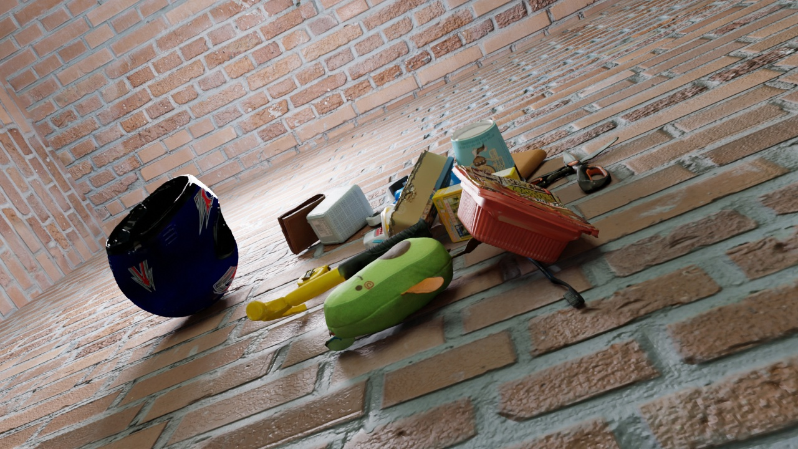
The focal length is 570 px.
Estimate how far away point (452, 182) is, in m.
1.137
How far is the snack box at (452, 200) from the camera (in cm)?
89.1
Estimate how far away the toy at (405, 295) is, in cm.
77.5
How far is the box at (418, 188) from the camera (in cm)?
97.4
